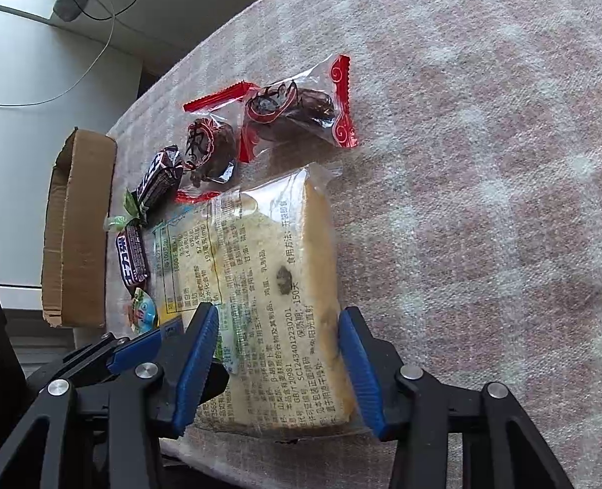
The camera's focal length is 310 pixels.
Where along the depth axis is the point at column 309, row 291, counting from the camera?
It's roughly 10.9 cm from the lens.
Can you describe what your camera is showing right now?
My gripper's blue-padded fingers are on either side of a clear-wrapped, pale block of packaged food on a checked cloth, with several small wrapped candies and a brown cardboard box nearby.
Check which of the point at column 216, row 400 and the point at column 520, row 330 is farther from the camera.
I think the point at column 216, row 400.
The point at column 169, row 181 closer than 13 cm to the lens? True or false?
False.
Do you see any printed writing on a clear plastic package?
Yes, there is printed writing on the clear plastic package.
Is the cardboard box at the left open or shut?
The cardboard box is open.
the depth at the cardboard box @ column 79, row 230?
29.2 cm.
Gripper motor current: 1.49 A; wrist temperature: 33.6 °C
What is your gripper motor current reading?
My gripper motor current reads 1.49 A.
